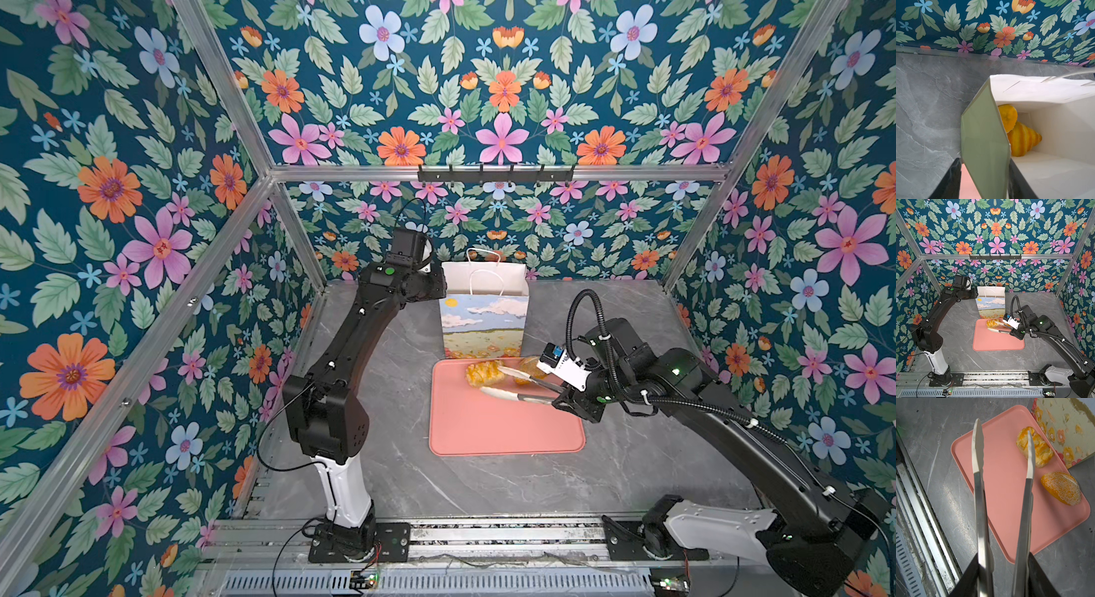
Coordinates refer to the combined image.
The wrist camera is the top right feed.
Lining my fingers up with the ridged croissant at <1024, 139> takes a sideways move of 3.9 inches to the right.
